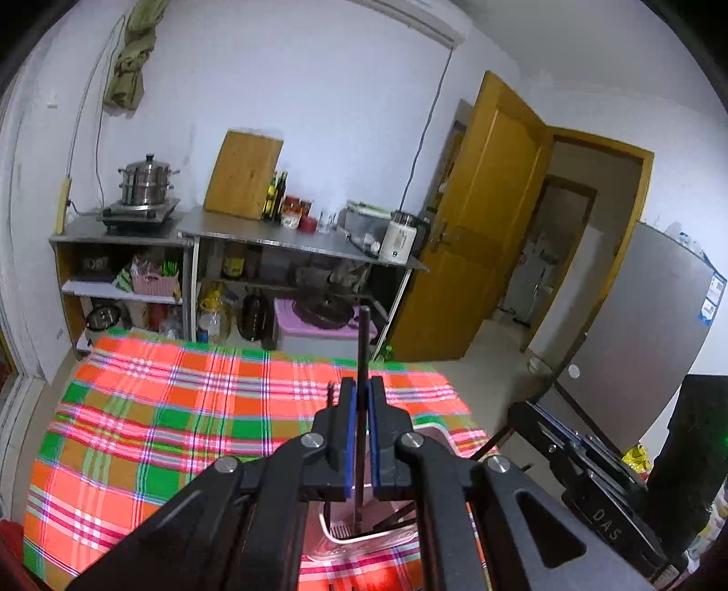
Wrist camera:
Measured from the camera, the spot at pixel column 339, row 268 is 1.591 meters away.
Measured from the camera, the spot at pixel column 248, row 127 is 1.126 meters away.
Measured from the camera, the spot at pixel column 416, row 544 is 0.259 meters away.
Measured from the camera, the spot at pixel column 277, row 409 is 0.406 meters away.
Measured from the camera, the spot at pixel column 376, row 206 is 1.623 meters away.
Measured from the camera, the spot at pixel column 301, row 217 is 1.405 meters away.
